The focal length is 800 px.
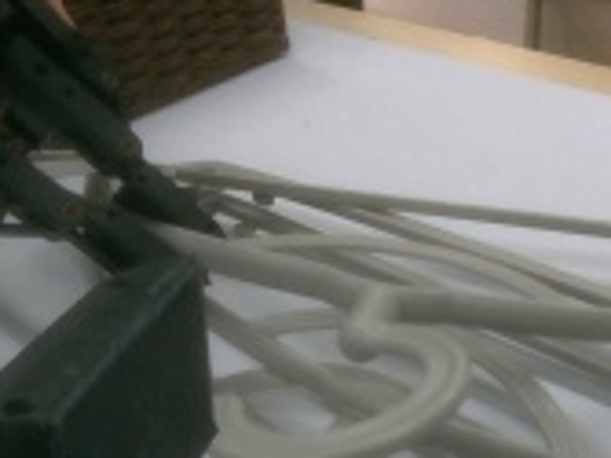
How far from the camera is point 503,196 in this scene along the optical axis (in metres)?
0.384

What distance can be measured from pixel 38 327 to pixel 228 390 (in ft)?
0.311

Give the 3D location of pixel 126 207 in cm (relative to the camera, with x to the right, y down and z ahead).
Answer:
(-5.8, -0.7, 27.9)

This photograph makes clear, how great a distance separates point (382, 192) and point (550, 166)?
0.296 feet

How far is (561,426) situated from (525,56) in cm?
39.4

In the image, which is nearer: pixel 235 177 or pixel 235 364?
pixel 235 364

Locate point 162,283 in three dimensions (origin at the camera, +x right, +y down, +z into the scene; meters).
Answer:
(-0.016, 0.006, 0.093)

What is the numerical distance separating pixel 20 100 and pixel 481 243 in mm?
189

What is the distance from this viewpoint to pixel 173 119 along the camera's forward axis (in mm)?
495

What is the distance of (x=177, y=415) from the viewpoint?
0.300 ft

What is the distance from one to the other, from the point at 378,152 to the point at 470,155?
0.164 feet

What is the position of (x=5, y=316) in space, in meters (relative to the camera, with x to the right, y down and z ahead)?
(-0.118, 0.036, 0.341)

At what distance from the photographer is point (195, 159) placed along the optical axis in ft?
1.461

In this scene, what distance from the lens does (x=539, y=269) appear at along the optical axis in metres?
0.324

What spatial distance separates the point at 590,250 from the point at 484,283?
0.056m

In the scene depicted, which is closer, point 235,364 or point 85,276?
point 235,364

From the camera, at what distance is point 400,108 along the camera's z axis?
0.479m

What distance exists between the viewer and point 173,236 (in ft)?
0.888

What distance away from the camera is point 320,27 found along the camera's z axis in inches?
24.18

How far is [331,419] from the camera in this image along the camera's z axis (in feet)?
0.882
